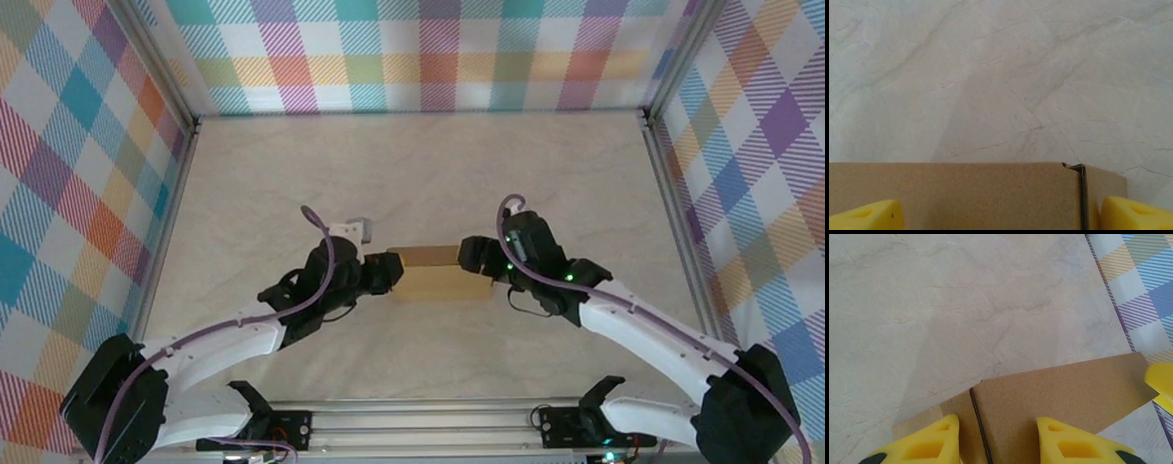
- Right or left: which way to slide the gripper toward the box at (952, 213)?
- Left
